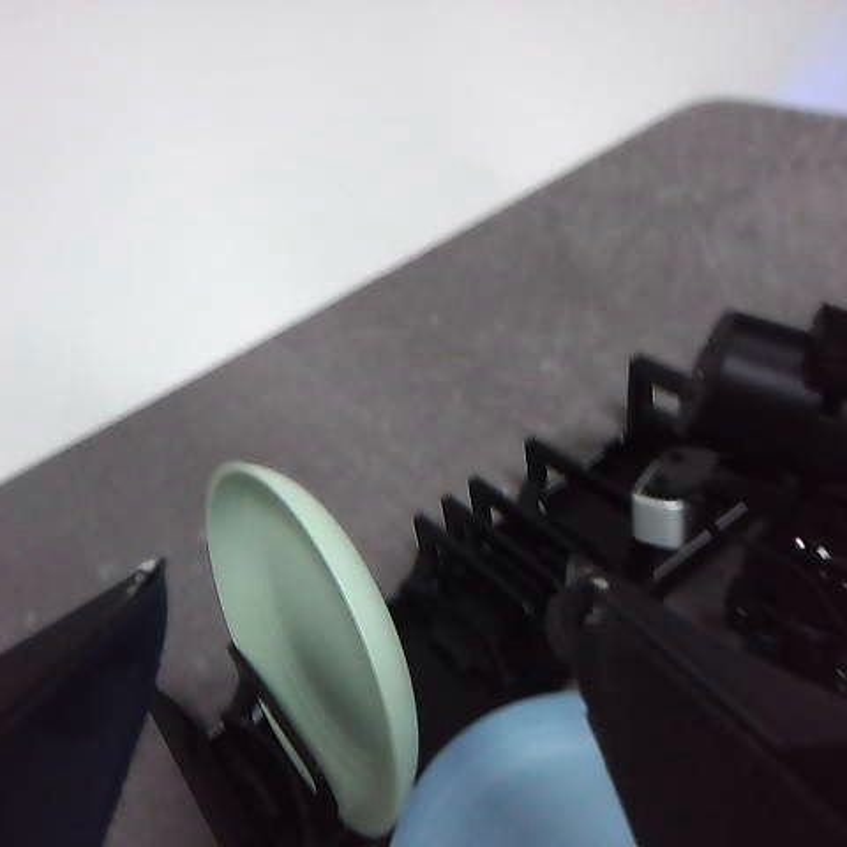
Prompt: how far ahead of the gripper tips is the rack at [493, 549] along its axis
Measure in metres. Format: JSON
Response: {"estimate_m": 0.323}

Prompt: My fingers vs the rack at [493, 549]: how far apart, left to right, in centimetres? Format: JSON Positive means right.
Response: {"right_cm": 7.6}

